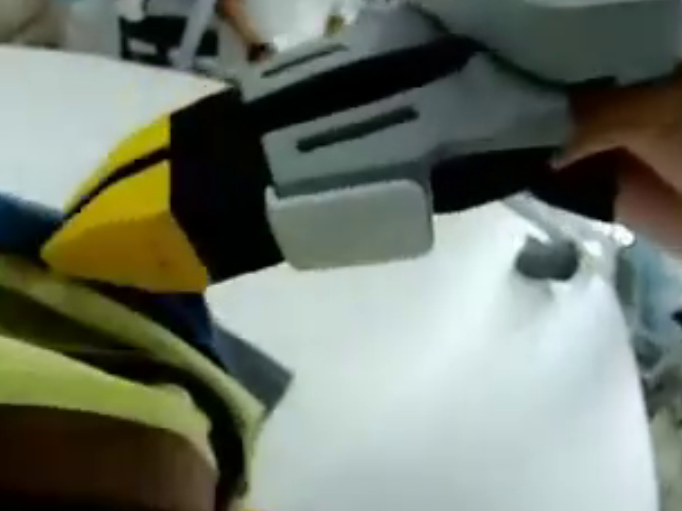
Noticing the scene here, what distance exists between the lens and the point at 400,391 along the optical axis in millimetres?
332

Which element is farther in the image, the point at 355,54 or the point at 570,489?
the point at 570,489

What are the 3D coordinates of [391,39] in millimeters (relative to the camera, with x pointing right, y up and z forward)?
(17, 60, 124)

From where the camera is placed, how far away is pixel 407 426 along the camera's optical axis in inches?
11.58

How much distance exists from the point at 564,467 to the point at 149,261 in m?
0.32

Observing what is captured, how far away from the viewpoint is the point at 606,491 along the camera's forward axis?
287 millimetres

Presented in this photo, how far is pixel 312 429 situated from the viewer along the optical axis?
0.862 feet

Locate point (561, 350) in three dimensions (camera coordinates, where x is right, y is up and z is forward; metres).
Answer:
(0.265, -0.101, 0.512)

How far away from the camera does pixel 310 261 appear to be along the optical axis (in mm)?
121

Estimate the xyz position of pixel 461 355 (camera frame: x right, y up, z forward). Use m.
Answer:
(0.111, -0.086, 0.418)

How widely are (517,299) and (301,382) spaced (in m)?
0.42

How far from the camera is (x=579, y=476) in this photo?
298 millimetres

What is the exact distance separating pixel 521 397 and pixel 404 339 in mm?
117

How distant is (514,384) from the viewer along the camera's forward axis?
0.40 meters

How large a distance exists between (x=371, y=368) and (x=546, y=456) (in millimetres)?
153

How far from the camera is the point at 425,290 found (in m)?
0.54

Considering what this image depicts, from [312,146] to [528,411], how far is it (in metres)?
0.33

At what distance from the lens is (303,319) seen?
386mm

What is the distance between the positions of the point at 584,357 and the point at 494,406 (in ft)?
0.80

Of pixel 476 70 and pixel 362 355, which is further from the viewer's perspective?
pixel 362 355

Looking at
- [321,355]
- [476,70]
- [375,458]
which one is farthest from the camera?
[321,355]

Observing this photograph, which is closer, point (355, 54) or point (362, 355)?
point (355, 54)

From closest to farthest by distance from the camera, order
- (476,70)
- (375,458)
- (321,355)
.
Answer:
(476,70) → (375,458) → (321,355)
